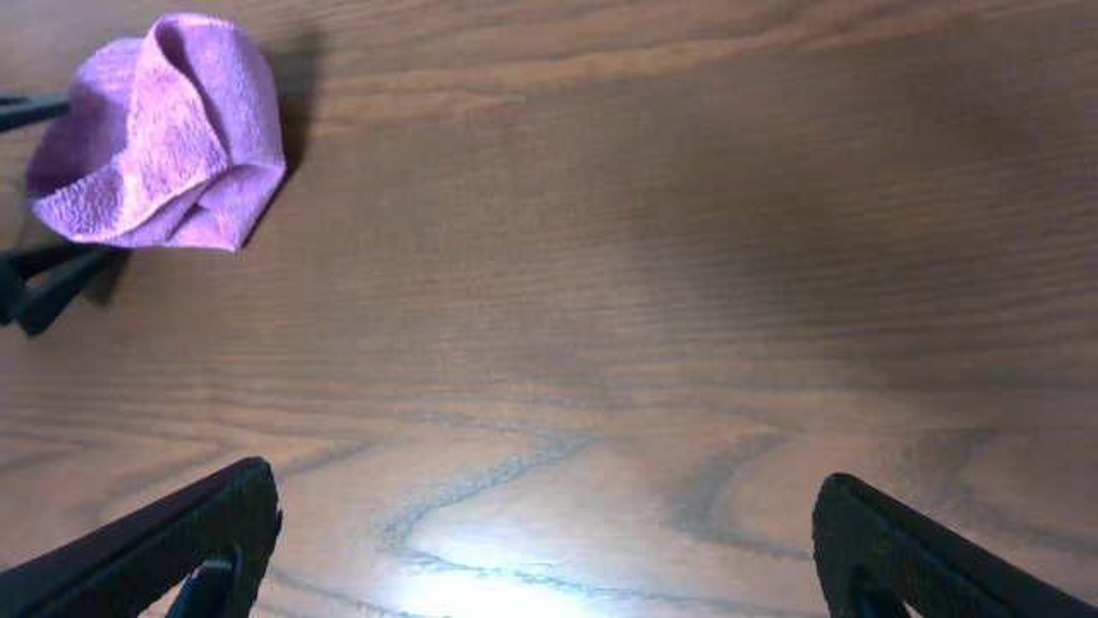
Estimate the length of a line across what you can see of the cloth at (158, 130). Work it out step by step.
Actual span ≈ 13.5 cm
Endpoints: (50, 127), (280, 134)
Span in the image = sqrt((280 - 50)^2 + (134 - 127)^2) = 230 px
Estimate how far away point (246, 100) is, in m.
0.297
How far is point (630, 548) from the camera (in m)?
0.241
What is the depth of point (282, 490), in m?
0.290
